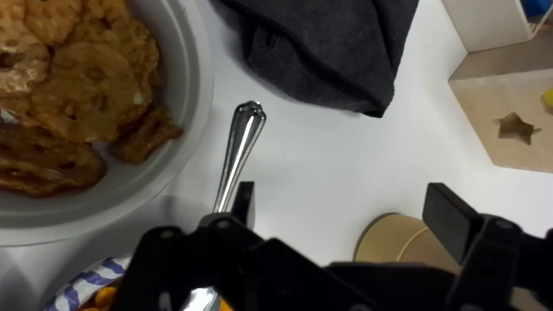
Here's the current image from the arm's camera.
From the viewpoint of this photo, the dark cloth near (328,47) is 0.226 metres away.
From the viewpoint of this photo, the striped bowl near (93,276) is 0.187 metres away.
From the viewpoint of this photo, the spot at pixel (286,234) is 0.265 metres away.
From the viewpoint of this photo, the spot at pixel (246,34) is 0.222 metres away.
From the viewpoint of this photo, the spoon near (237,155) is 0.183 metres away.
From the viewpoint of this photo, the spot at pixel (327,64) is 0.228 metres away.
